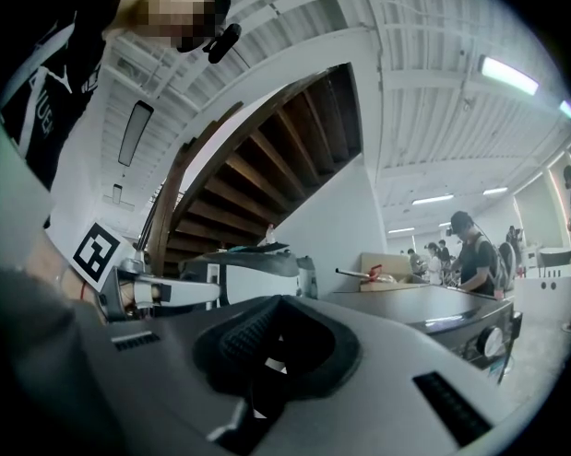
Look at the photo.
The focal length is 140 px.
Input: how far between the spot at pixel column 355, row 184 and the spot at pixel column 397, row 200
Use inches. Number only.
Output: 90.5
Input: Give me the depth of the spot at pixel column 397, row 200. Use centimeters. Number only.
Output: 299.8
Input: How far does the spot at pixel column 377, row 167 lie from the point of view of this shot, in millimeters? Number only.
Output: 1772
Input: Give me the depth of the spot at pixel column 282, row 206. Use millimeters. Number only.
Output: 1801
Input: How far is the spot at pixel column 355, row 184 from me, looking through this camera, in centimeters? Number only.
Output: 174.1
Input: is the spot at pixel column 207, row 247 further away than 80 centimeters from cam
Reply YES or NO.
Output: YES
